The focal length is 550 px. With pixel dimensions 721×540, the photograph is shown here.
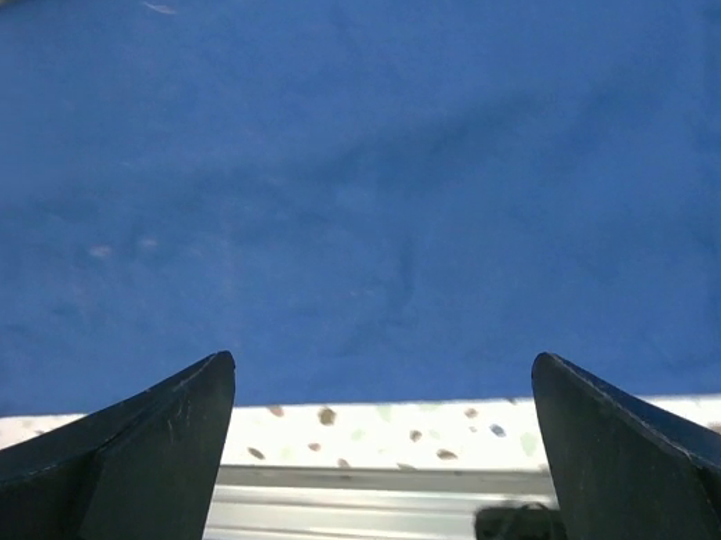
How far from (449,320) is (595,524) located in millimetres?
223

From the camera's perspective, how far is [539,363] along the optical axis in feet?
0.462

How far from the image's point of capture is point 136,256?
370mm

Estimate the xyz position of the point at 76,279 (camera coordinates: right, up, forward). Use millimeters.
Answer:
(-201, -7, 395)

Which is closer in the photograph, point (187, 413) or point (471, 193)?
point (187, 413)

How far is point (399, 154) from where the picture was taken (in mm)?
291

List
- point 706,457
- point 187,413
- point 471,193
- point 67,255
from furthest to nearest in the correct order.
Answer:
point 67,255
point 471,193
point 187,413
point 706,457

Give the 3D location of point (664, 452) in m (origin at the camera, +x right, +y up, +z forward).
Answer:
(0.044, -0.026, 0.075)

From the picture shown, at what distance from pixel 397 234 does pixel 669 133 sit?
0.475ft

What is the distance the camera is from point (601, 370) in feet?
0.980

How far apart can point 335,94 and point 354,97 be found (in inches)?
0.41

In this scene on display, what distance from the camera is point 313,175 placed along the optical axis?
1.009 ft

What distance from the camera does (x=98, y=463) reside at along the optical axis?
80 mm

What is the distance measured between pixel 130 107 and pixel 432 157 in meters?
0.178

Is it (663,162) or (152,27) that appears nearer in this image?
(663,162)

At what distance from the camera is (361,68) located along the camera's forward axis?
0.921 feet

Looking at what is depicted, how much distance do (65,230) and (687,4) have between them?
1.248 feet

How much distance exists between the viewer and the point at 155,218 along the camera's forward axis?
1.151 feet

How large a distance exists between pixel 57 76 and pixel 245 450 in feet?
0.927

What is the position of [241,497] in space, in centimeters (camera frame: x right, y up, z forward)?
(-9.7, -18.6, 43.9)

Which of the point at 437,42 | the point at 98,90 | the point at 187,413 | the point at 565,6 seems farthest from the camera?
the point at 98,90

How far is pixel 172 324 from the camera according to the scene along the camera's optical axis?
0.386 meters

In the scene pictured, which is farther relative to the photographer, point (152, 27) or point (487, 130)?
point (152, 27)
